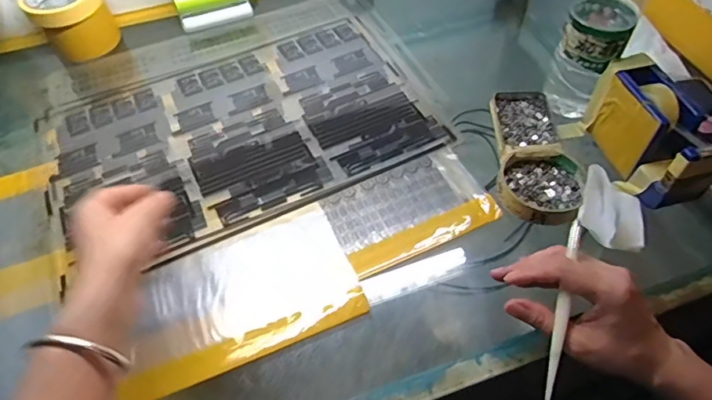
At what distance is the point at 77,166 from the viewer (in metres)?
0.550

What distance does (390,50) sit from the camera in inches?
25.70

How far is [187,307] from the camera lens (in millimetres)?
438

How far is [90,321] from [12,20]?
22.94 inches

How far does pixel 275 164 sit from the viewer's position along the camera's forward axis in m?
0.539

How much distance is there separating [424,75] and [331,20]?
17.5 cm

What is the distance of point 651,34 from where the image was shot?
640 mm

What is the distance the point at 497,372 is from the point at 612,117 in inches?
11.16

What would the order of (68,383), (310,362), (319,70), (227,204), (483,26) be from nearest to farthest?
(68,383) < (310,362) < (227,204) < (319,70) < (483,26)

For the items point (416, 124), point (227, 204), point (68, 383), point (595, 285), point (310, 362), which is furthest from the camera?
point (416, 124)

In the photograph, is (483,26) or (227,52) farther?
(483,26)

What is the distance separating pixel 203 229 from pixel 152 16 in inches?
15.97

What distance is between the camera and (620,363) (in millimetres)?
371

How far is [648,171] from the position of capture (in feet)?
1.565

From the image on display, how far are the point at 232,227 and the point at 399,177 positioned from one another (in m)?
0.176

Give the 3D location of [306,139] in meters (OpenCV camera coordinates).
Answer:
(-0.056, -0.068, 0.561)

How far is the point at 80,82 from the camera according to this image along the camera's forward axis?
0.644 metres

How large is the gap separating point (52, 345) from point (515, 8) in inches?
37.85

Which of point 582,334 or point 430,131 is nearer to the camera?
point 582,334

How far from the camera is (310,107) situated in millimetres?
594

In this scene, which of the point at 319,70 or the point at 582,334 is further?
the point at 319,70

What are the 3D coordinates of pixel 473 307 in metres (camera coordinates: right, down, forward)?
(0.147, 0.135, 0.628)

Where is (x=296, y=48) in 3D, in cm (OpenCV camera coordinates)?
(-8.0, -20.2, 66.6)
